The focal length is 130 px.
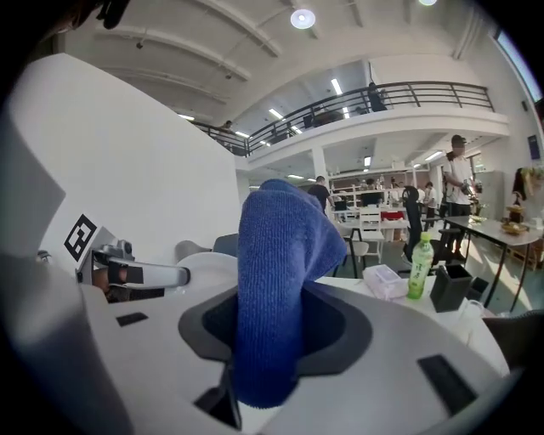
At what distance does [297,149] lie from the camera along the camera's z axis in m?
3.10

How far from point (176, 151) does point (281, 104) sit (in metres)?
5.56

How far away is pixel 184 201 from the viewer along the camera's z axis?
139.9 centimetres

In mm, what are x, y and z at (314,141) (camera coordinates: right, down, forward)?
(993, -1871, 2806)

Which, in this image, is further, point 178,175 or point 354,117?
point 354,117

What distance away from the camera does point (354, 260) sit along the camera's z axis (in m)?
1.28

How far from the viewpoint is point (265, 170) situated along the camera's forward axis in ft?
16.01

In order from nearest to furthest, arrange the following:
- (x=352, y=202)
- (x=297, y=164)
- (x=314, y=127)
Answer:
(x=314, y=127)
(x=297, y=164)
(x=352, y=202)

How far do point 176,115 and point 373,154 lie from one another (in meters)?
4.95

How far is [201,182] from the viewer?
159.3cm

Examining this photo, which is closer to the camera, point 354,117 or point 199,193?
point 199,193

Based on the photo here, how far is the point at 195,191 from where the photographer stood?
1.52 meters

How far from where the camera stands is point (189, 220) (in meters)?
1.45

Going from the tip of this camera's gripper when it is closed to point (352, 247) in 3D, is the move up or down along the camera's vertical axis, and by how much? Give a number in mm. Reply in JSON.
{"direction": "down", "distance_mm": 281}

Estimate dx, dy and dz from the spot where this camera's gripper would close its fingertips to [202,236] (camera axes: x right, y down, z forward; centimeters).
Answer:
(-96.6, 20.7, 149.1)

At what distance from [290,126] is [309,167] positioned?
7.097 ft

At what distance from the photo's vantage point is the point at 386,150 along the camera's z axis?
9.265 ft

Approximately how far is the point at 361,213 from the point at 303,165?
3.56 m

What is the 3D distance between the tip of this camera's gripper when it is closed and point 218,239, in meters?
1.30

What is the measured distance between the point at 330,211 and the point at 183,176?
9.760ft

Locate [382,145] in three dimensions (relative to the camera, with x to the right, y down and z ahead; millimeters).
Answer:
(2917, -1935, 2563)

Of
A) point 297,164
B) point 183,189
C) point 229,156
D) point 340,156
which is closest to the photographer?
point 183,189

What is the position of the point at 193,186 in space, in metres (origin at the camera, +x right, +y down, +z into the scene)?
(-1.065, -0.408, 1.496)

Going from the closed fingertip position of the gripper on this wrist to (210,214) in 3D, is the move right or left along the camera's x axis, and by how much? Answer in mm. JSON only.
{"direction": "left", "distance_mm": 900}

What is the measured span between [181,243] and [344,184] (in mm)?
6839

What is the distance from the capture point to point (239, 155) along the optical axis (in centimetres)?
423.7

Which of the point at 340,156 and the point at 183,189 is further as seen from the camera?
the point at 340,156
